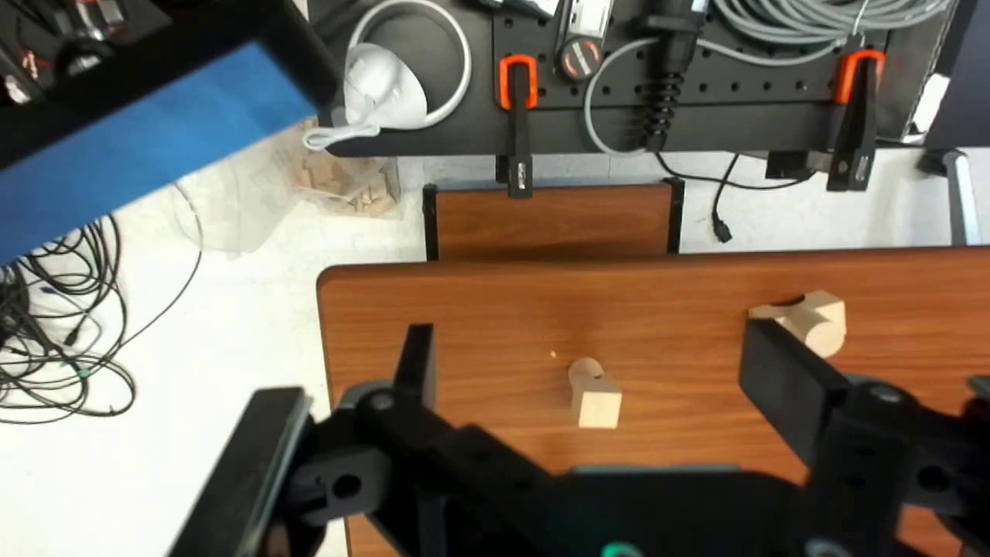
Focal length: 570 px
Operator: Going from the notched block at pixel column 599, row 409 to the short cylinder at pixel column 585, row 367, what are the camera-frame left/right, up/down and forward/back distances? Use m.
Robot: left by 0.007 m; up by 0.028 m; forward by 0.030 m
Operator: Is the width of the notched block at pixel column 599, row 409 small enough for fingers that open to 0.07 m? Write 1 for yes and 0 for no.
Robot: 1
